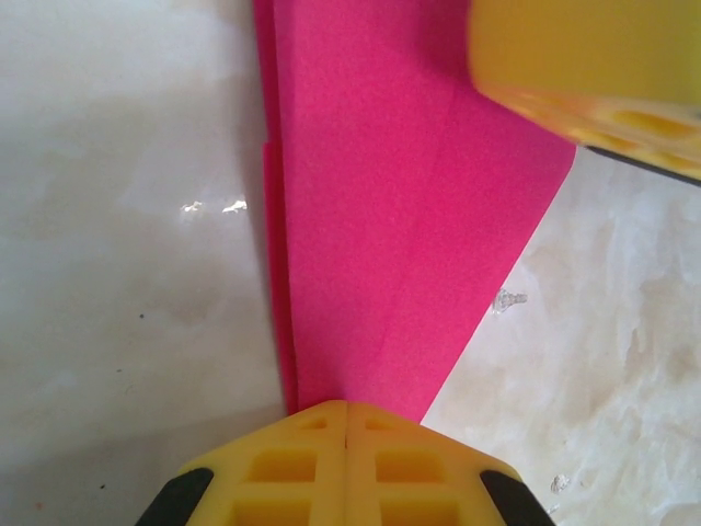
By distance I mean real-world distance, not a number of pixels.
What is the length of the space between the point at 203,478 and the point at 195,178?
0.048m

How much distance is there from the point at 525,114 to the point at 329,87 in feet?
0.123

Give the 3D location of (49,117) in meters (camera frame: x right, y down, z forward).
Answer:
(-0.044, -0.022, 0.064)

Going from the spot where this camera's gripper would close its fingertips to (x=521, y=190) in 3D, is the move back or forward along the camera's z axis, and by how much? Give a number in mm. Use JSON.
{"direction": "forward", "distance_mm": 22}

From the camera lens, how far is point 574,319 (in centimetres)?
13.6

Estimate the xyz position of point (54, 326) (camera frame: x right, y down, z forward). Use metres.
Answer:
(-0.045, 0.009, 0.067)

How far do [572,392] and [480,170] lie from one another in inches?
3.28

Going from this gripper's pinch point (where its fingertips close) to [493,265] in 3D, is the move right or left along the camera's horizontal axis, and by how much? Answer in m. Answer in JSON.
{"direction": "right", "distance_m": 0.039}

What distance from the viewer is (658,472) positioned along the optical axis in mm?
176

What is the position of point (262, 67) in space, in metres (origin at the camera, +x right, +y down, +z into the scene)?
(-0.015, -0.036, 0.078)

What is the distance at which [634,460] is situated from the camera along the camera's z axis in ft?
0.542

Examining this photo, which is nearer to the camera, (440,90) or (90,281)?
(90,281)

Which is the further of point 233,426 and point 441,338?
point 441,338

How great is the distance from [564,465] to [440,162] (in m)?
0.111

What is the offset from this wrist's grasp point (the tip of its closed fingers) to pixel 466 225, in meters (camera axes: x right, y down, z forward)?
(0.029, -0.044, 0.012)

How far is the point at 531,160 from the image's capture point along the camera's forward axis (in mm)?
116

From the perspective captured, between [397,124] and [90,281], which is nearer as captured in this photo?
[90,281]

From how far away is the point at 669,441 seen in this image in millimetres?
178

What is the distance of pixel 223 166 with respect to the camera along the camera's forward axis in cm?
7.7

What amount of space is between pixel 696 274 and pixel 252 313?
18.7cm

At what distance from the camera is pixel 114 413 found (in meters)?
0.073

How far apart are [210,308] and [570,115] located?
69mm

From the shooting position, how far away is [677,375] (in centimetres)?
17.6

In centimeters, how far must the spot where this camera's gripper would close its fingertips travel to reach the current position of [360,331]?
2.0

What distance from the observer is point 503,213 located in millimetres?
113
